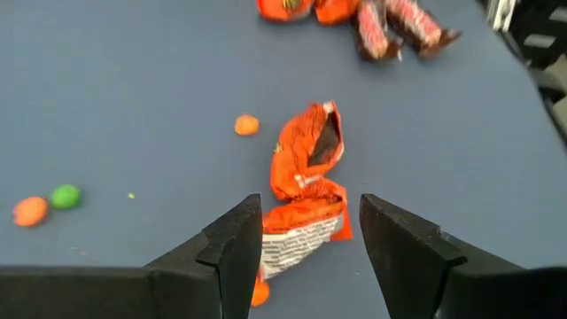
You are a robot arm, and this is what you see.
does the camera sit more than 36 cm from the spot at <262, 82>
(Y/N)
N
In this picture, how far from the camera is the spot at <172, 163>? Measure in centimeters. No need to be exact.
Looks like 19 cm.
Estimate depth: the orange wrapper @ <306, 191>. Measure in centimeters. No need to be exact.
I'd say 17 cm.
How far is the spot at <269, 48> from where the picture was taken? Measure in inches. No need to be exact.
About 10 in.
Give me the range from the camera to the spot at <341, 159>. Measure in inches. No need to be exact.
Around 8 in.
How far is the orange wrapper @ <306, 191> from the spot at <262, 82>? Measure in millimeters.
I get 109 mm.
